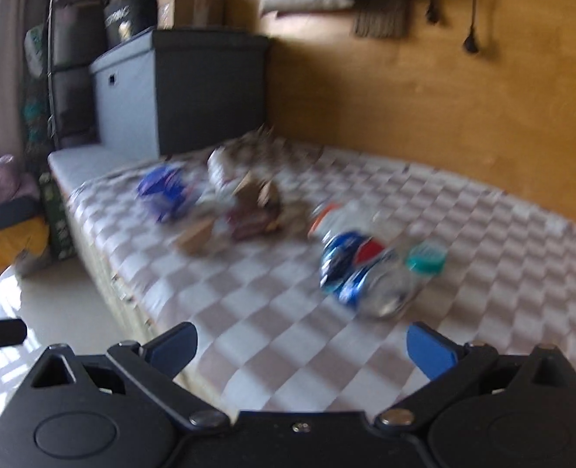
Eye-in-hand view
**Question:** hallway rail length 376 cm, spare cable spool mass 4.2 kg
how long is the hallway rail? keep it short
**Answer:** 376 cm

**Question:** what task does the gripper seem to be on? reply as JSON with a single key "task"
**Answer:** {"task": "picking up small items scattered on a cloth-covered surface"}

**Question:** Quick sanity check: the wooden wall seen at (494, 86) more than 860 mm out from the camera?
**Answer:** nope

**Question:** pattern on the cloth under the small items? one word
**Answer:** checkered

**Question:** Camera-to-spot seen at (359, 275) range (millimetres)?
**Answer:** 309

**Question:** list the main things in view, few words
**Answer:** gripper fingers, covered surface, scattered small items, grey box, wooden wall

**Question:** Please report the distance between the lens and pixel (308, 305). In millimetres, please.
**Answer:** 330

